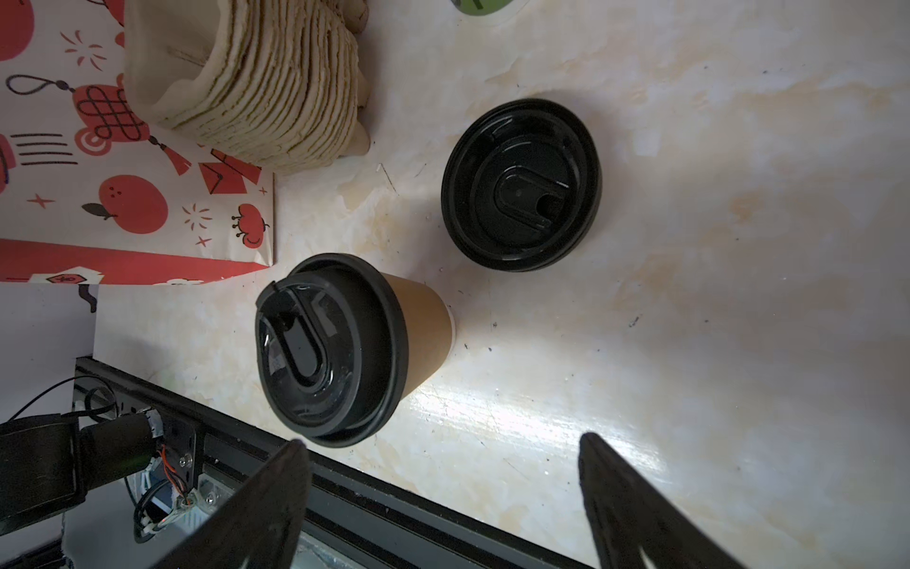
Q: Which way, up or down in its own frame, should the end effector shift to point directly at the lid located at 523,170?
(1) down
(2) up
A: (2)
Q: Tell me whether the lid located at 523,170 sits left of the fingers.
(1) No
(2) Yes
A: (1)
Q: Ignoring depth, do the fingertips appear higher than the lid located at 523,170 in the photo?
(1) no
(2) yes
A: (1)
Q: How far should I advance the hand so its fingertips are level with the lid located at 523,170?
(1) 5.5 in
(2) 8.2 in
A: (1)
